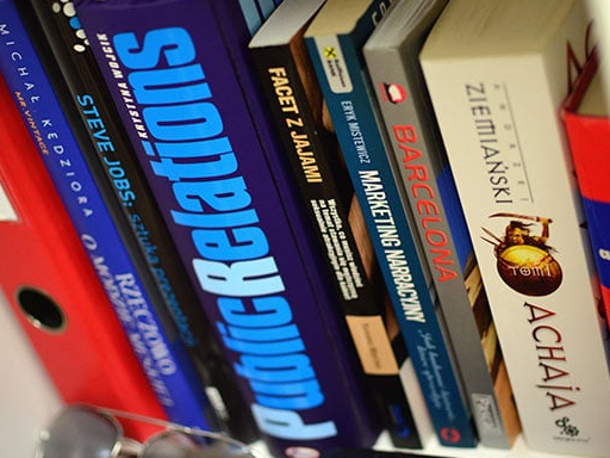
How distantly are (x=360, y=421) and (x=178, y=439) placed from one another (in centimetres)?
12

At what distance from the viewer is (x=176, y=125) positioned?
527 mm

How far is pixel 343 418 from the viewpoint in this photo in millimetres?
629

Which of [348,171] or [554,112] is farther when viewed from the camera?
[348,171]

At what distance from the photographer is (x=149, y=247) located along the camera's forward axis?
610 millimetres

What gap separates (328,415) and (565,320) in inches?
6.8

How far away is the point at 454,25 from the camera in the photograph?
0.47 m

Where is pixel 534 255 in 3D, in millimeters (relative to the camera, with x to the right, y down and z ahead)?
(115, 13, 511)

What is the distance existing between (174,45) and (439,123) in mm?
133

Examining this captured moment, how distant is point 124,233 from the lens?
2.01ft

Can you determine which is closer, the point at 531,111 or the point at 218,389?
the point at 531,111

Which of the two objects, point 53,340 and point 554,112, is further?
point 53,340

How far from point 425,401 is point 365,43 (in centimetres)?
24

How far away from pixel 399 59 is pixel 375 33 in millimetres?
22

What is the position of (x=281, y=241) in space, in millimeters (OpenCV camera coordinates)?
(-13, 7, 559)

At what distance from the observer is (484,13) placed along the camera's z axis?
1.56 ft

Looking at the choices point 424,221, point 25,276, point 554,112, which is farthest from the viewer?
point 25,276

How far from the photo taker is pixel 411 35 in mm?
483

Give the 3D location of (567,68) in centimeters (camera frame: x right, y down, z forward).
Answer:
(12, -7, 46)

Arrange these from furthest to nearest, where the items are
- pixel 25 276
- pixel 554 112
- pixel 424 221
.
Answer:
1. pixel 25 276
2. pixel 424 221
3. pixel 554 112

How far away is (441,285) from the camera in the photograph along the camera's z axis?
1.81 feet

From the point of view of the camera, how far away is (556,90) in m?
0.45

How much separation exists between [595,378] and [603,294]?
0.21ft
